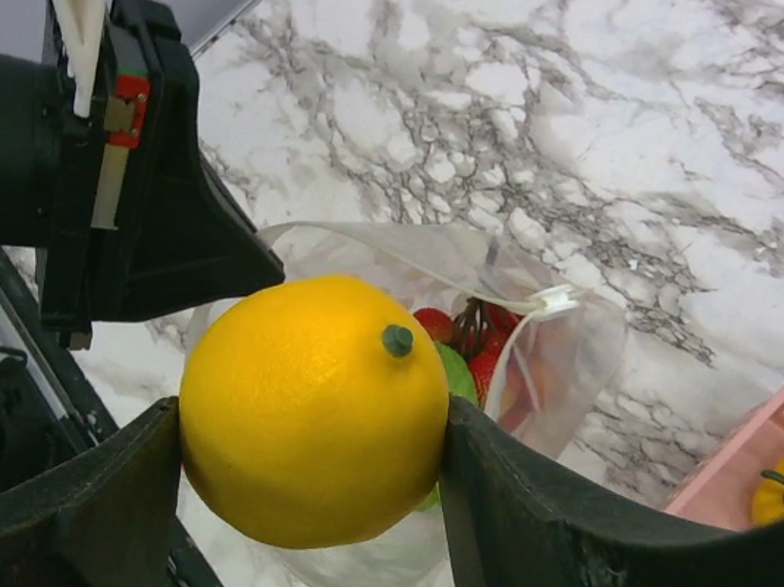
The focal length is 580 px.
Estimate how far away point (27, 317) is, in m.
0.564
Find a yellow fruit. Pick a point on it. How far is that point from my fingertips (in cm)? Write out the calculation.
Where the fingertips would meet: at (321, 410), depth: about 14.9 cm
Yellow fruit: at (314, 426), depth: about 11.5 cm
Ahead = object depth - fingertip depth = 11.5 - 14.9 = -3.4 cm
Right of the fingertips: about 0.0 cm
Down from the fingertips: about -0.1 cm
Straight-line distance = sqrt(ahead^2 + right^2 + down^2) = sqrt((-3.4)^2 + 0.0^2 + (-0.1)^2) = 3.4 cm
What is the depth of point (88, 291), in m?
0.194
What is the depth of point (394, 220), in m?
0.494
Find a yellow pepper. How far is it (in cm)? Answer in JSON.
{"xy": [781, 495], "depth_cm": 33.6}
